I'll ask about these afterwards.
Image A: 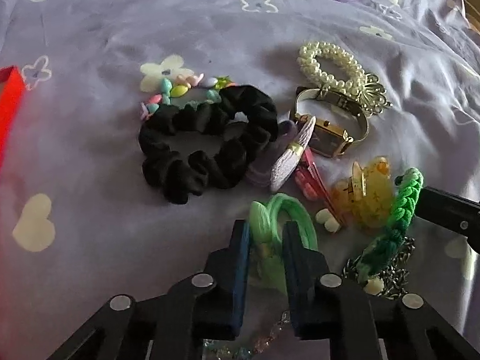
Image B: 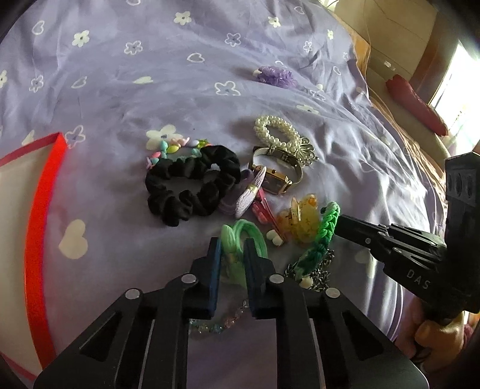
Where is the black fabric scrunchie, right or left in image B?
left
